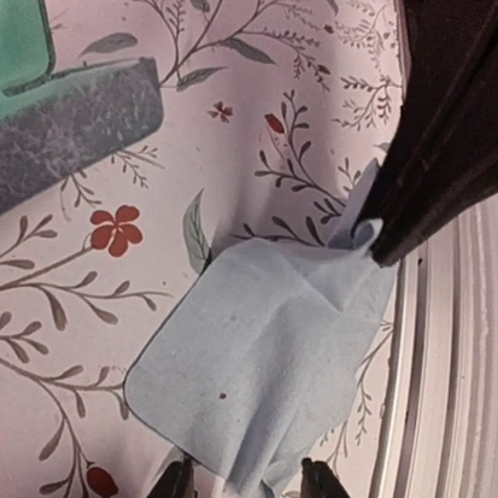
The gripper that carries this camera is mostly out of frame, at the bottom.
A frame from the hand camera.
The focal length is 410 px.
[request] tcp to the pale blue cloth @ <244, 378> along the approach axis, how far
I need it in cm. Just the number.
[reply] 4.2
